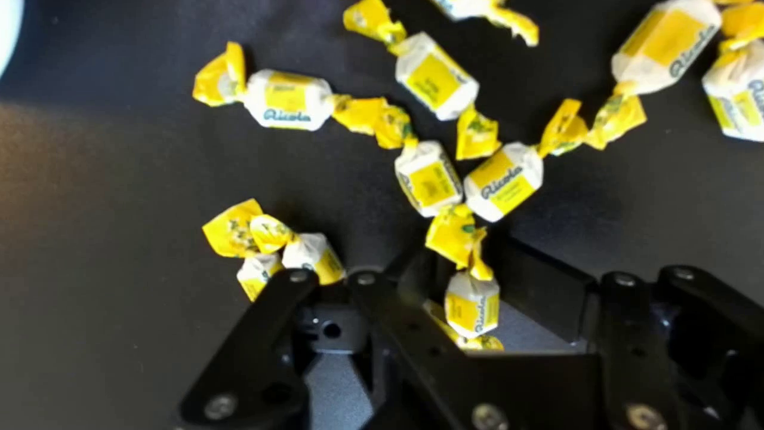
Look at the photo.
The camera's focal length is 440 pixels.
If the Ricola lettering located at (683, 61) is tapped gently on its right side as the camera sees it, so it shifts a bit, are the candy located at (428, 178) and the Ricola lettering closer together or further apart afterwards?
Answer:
Closer together.
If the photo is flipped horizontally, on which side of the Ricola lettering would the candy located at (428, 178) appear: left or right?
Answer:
Right.
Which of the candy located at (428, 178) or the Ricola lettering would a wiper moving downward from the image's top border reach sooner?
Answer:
The Ricola lettering.
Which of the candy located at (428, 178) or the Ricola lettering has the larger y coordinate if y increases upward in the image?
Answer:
The Ricola lettering.
